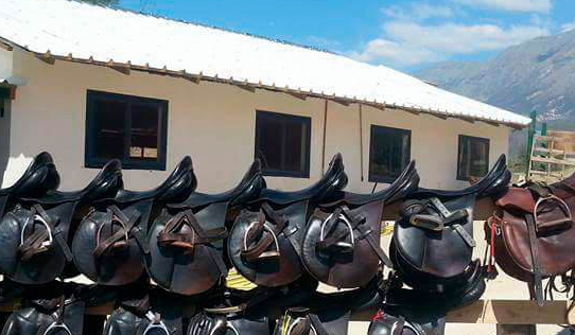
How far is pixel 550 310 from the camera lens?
12.9 ft

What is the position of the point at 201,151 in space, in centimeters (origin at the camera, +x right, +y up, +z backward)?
(-148, 28, -1200)

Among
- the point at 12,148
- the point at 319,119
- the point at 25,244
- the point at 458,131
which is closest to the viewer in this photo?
the point at 25,244

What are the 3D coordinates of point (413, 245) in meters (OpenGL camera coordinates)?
(0.62, -0.39, -3.51)

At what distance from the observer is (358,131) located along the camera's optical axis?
14842 mm

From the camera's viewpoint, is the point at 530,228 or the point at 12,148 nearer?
the point at 530,228

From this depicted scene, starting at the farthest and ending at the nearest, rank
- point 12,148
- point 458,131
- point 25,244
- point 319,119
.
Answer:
point 458,131 > point 319,119 > point 12,148 > point 25,244

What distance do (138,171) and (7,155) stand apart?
2086 millimetres

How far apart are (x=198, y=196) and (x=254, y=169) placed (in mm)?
331

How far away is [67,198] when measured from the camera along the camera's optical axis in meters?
3.71

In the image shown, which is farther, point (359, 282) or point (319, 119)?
point (319, 119)

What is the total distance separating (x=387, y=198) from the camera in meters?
3.70

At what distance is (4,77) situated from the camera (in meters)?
9.69

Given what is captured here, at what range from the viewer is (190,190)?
378 centimetres

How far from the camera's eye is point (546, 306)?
3922mm

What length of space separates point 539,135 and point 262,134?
10339mm

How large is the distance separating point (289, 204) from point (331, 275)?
0.44m

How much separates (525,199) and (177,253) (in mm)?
1841

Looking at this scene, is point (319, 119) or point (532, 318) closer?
point (532, 318)

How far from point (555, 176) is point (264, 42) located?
789cm

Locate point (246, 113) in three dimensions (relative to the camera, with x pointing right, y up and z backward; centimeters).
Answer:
(-74, 96, -1266)

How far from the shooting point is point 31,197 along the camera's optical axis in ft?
12.4

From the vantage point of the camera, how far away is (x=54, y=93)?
10.0 m
